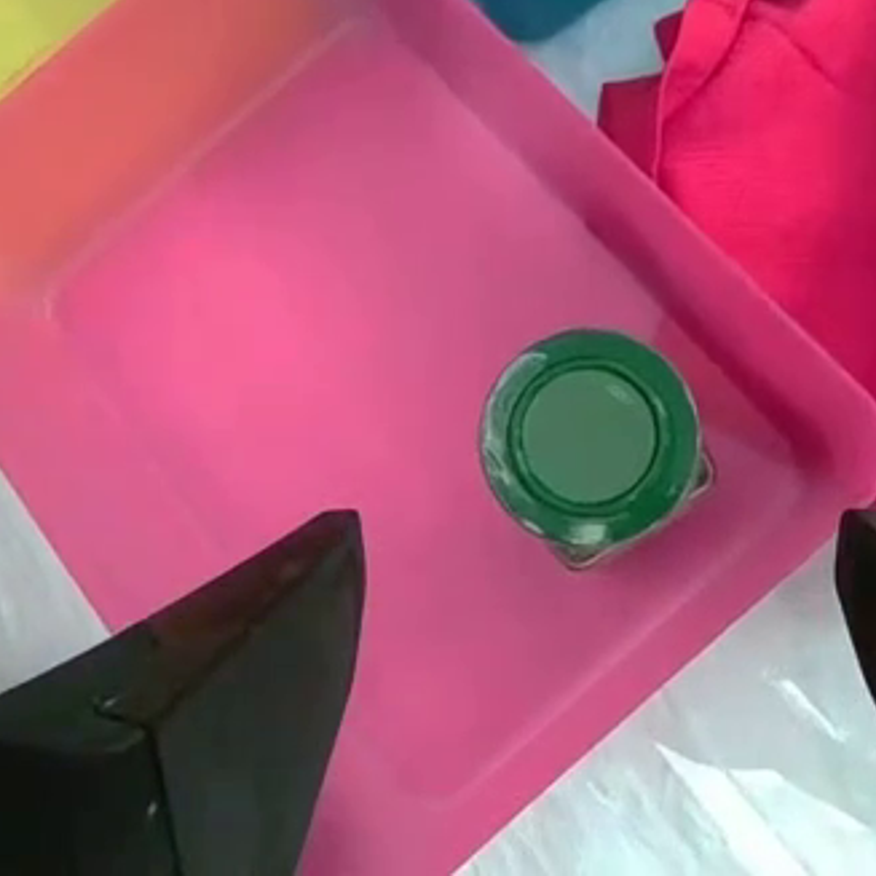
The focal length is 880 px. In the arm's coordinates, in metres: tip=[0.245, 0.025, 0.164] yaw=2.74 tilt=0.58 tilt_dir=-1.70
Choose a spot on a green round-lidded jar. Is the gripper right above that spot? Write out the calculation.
Green round-lidded jar: pixel (590, 443)
Spot straight below the gripper: (634, 554)
Error right in the image ≈ -0.008 m
Error up in the image ≈ 0.022 m
Image right, in the arm's axes = (cos(yaw), sin(yaw)) = (cos(2.74), sin(2.74)) = (-0.920, 0.391)
Image up, in the arm's axes = (-sin(yaw), cos(yaw)) = (-0.391, -0.920)
Move = error right · image right + error up · image up = -0.008 · (-0.920, 0.391) + 0.022 · (-0.391, -0.920) = (-0.001, -0.023) m
Target = tip + move = (0.245, 0.025) + (-0.001, -0.023) = (0.244, 0.002) m
Distance to move = √((-0.001)² + (-0.023)²) = 0.023 m
Lined up (within 0.02 m)? 0.023 ≥ 0.02, so no
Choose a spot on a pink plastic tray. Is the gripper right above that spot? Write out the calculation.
Pink plastic tray: pixel (6, 261)
Spot straight below the gripper: (634, 554)
Error right in the image ≈ -0.222 m
Error up in the image ≈ 0.103 m
Image right, in the arm's axes = (cos(yaw), sin(yaw)) = (cos(2.74), sin(2.74)) = (-0.920, 0.391)
Image up, in the arm's axes = (-sin(yaw), cos(yaw)) = (-0.391, -0.920)
Move = error right · image right + error up · image up = -0.222 · (-0.920, 0.391) + 0.103 · (-0.391, -0.920) = (0.164, -0.182) m
Target = tip + move = (0.245, 0.025) + (0.164, -0.182) = (0.409, -0.157) m
Distance to move = √(0.164² + (-0.182)²) = 0.245 m
Lined up (within 0.02 m)? 0.245 ≥ 0.02, so no
